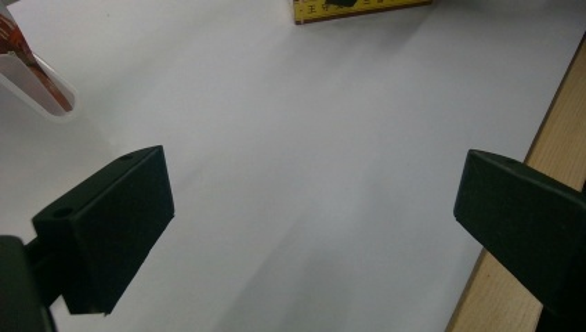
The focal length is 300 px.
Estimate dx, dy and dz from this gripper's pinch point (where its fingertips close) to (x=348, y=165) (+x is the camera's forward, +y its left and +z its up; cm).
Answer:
(5.9, -2.2, 0.2)

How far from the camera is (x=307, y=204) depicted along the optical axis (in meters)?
0.16

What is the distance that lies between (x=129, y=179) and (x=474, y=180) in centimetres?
9.4

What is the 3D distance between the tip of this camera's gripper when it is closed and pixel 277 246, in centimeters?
5.4

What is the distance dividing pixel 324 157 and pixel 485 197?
0.10 meters

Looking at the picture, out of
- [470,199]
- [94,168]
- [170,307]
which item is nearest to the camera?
[470,199]

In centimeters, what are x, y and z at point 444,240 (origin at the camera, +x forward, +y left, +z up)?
(14.2, -7.2, -3.5)

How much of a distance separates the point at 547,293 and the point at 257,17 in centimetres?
27.7

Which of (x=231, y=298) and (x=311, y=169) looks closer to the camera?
(x=231, y=298)

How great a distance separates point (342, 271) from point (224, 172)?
86 mm

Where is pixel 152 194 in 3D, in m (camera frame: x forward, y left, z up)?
(0.085, 0.040, -0.008)

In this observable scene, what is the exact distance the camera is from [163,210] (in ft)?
0.30

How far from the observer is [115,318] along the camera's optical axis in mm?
133

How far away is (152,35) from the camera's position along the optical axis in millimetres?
271

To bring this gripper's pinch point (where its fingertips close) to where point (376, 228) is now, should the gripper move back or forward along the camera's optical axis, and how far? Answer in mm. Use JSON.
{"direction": "forward", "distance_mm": 36}

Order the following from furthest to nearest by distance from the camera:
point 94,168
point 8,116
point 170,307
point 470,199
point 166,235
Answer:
point 8,116 → point 94,168 → point 166,235 → point 170,307 → point 470,199

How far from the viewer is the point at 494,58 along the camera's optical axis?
21.2cm

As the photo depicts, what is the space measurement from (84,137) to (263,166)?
0.13 m

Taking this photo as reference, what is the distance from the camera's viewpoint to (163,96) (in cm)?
21.9

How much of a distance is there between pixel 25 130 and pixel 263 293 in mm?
210

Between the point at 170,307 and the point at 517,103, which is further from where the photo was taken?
the point at 517,103

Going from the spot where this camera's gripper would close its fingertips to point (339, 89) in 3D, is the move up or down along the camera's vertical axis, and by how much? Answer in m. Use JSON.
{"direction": "up", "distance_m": 0.055}

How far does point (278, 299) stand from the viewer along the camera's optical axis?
0.434 feet

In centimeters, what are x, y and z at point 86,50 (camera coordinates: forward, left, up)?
(26.7, 18.5, 10.4)

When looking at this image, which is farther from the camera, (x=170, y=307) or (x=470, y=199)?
(x=170, y=307)

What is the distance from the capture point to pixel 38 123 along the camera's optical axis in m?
0.21

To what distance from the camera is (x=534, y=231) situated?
0.07 meters
